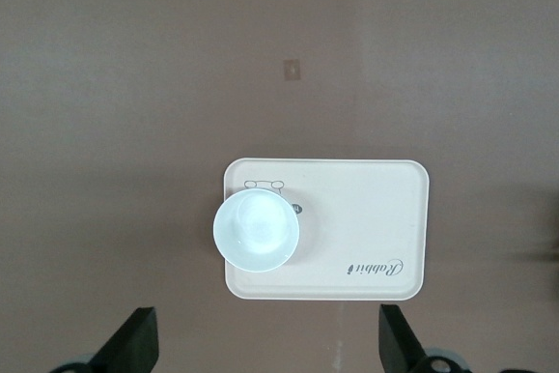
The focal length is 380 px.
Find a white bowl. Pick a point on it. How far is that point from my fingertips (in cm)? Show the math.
Where the fingertips would meet: pixel (270, 312), depth ~ 16.4 cm
White bowl: pixel (255, 222), depth ~ 55.9 cm
Ahead = object depth - fingertip depth = 55.9 - 16.4 = 39.5 cm
Right of the fingertips ~ -4.7 cm
Down from the fingertips ~ 1.4 cm
Straight-line distance = sqrt(ahead**2 + right**2 + down**2) = sqrt(39.5**2 + (-4.7)**2 + 1.4**2) = 39.8 cm
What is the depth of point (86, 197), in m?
0.571
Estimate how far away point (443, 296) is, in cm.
58.9
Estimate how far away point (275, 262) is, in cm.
53.6
